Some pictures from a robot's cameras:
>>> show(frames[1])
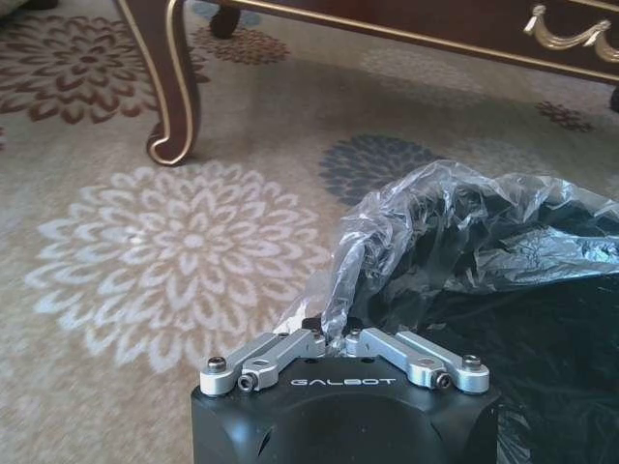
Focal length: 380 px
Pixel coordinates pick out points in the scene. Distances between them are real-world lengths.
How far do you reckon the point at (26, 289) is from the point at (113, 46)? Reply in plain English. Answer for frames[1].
My estimate is 78.7 centimetres.

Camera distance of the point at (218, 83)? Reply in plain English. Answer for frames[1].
Around 98.8 centimetres.

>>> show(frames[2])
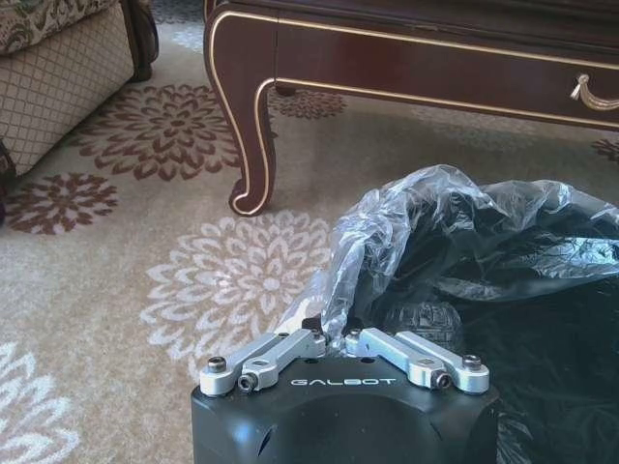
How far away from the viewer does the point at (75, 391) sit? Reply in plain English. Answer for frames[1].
Looks like 43.5 centimetres.

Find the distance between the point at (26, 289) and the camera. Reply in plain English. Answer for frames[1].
Approximately 50.6 centimetres.

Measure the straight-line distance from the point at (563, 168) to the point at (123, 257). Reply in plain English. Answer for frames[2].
Close to 125.5 centimetres.

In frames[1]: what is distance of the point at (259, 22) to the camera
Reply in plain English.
Close to 135.2 centimetres.

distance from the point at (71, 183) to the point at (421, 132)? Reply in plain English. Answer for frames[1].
Approximately 82.3 centimetres.

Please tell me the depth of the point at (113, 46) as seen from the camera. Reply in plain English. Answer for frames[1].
The camera is 101.4 centimetres from the point at (113, 46).

